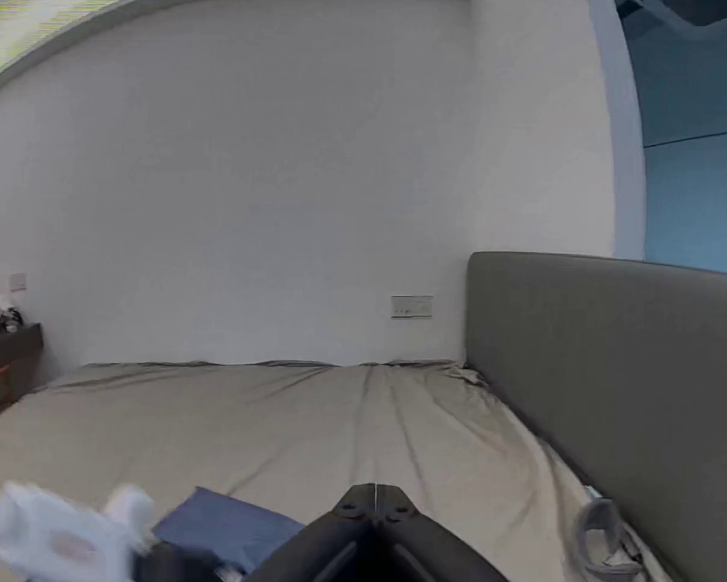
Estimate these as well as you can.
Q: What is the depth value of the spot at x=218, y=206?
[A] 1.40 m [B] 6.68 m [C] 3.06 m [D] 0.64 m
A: A
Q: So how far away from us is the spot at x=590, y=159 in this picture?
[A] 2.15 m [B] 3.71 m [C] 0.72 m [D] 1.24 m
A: C
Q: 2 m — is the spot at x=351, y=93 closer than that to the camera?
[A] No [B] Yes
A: B
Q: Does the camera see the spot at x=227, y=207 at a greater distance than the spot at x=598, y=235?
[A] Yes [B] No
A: A
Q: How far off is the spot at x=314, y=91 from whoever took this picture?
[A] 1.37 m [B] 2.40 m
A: A
